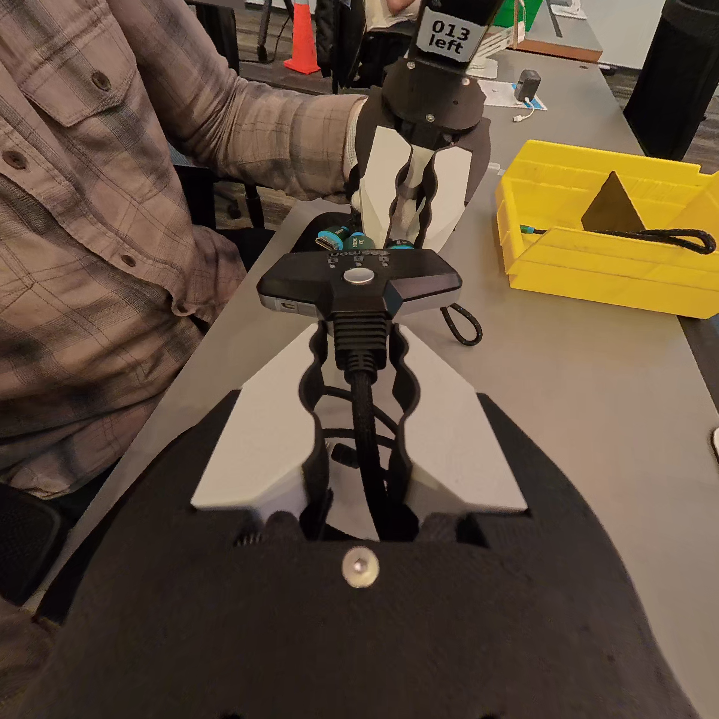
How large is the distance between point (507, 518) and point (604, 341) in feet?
1.393

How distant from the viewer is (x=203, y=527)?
0.059m

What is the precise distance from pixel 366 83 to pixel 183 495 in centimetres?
243.3

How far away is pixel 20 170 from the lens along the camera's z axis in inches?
8.81

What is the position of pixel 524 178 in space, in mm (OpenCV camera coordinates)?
(258, -282, 470)

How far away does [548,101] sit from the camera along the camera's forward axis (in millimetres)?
984

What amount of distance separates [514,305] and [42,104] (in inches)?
19.70

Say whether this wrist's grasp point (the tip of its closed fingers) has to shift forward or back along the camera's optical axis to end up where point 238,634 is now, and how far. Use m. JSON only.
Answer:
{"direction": "back", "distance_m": 0.110}

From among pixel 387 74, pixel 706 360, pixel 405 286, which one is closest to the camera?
pixel 405 286

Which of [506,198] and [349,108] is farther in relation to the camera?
[506,198]

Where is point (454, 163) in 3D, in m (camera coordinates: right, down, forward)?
(0.065, -0.135, 0.207)

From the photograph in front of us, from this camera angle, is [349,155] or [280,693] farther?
[349,155]

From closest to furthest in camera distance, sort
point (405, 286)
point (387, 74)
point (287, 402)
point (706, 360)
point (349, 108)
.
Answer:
1. point (287, 402)
2. point (405, 286)
3. point (387, 74)
4. point (349, 108)
5. point (706, 360)

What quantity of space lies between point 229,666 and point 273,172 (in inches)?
17.58

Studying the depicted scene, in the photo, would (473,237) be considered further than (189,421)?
Yes

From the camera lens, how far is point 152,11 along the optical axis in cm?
28.2

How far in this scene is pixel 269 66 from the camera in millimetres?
2883

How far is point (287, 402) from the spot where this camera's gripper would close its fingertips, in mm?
73

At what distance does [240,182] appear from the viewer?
42.3cm

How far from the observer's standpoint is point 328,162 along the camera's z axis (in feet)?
1.124

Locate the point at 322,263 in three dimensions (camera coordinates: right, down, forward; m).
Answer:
(-0.018, -0.048, 0.152)

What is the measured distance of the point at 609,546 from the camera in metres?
0.056

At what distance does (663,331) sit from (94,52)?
0.671 metres

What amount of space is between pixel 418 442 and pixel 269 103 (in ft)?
1.424

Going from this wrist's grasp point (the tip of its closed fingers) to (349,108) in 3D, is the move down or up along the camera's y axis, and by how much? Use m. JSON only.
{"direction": "up", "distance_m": 0.245}

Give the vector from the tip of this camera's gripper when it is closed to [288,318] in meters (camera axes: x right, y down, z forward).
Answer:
(-0.086, -0.035, 0.212)

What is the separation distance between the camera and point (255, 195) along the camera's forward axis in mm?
719
